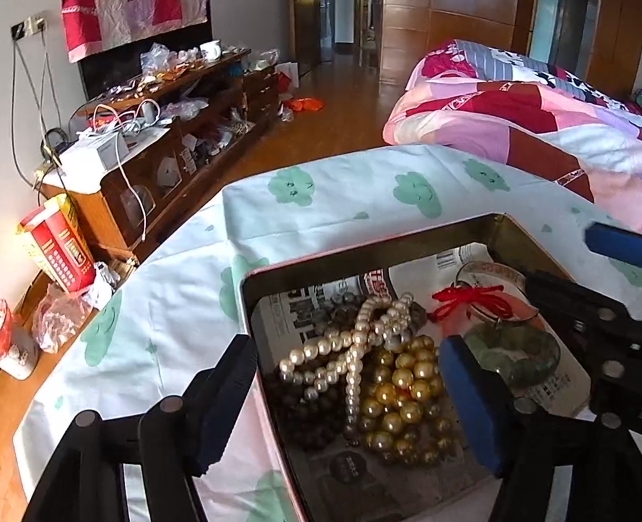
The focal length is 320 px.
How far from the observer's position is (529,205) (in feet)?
0.916

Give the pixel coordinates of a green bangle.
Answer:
[513, 353]

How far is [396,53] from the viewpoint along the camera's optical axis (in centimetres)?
244.1

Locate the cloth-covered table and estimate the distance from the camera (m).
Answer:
(322, 193), 0.292 m

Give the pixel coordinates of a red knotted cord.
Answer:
(469, 301)

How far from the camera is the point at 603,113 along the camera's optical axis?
0.542 metres

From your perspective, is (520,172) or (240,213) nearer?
(240,213)

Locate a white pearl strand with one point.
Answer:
[351,350]

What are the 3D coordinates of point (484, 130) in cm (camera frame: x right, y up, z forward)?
(29.6, 24.0, 50.0)

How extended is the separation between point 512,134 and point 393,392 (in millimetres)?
541

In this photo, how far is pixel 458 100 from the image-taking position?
713mm

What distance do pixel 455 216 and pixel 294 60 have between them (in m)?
3.064

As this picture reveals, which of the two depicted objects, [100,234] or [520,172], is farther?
[100,234]

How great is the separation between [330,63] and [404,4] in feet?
4.965

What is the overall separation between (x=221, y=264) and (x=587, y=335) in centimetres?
22.7

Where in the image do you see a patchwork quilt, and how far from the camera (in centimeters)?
[579,131], 52.0 centimeters

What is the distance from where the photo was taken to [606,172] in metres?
0.423

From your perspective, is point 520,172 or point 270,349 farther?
point 520,172

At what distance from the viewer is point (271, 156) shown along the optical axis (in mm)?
1616

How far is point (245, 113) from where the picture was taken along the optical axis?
155.5 cm

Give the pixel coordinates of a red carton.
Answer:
(58, 248)

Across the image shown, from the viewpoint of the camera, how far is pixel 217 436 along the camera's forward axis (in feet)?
0.252

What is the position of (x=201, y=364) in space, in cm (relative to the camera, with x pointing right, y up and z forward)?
(-7.3, -6.3, 17.9)
